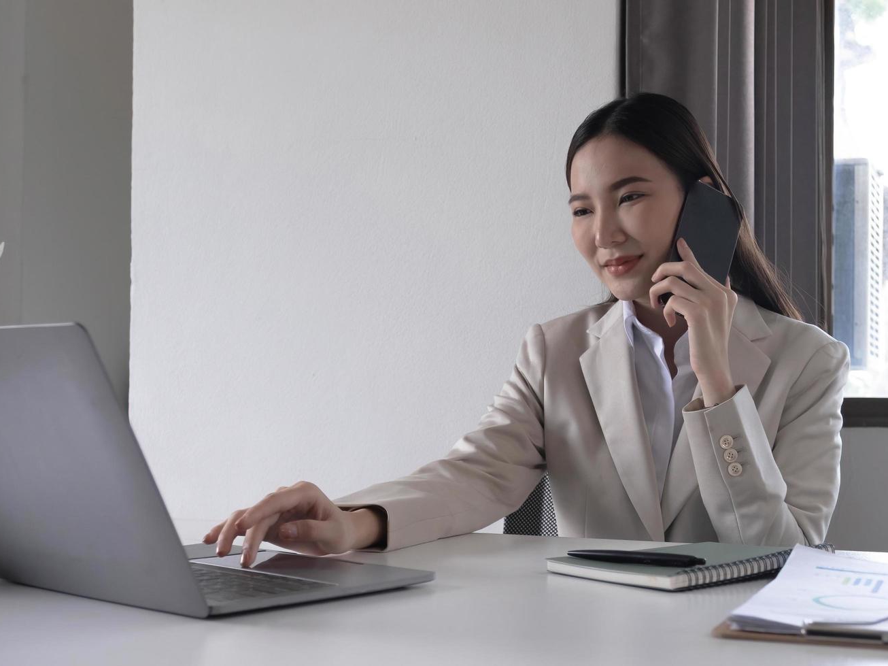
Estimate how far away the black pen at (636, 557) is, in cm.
91.9
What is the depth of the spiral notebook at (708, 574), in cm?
92.4
